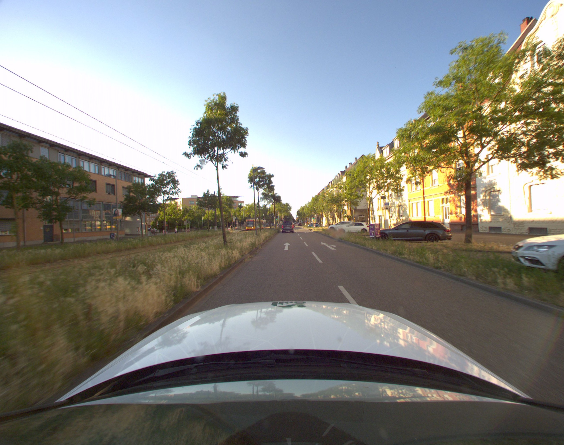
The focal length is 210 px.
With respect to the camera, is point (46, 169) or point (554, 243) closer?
point (554, 243)

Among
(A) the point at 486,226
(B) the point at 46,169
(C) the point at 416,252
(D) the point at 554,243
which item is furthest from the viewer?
(A) the point at 486,226

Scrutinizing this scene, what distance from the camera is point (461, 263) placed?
585cm

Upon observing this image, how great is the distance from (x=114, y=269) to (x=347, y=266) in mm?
6498

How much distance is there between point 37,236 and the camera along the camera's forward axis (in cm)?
2726

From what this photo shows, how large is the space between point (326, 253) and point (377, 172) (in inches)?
547

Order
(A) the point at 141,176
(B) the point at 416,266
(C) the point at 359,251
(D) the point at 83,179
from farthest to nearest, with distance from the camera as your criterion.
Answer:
1. (A) the point at 141,176
2. (D) the point at 83,179
3. (C) the point at 359,251
4. (B) the point at 416,266

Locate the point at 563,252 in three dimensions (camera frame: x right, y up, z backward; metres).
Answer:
(6.47, -0.71, -4.92)

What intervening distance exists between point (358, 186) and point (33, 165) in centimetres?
2384

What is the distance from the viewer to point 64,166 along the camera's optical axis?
25.1m

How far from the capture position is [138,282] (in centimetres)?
375

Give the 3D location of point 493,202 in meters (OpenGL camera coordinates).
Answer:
(17.87, 1.61, -18.17)

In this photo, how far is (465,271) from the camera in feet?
17.8

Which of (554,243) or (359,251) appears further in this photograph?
(359,251)

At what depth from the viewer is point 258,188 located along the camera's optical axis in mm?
24205

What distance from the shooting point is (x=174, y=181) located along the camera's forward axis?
23.9m

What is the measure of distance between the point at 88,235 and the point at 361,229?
138 feet

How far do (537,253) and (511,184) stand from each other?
16.4 m

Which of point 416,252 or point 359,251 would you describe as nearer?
point 416,252

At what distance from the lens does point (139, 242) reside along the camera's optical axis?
1693cm

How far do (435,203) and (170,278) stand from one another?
94.9 ft

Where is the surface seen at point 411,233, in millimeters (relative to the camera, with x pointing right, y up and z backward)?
(8044, -777, -13490)

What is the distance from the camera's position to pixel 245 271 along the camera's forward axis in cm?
675
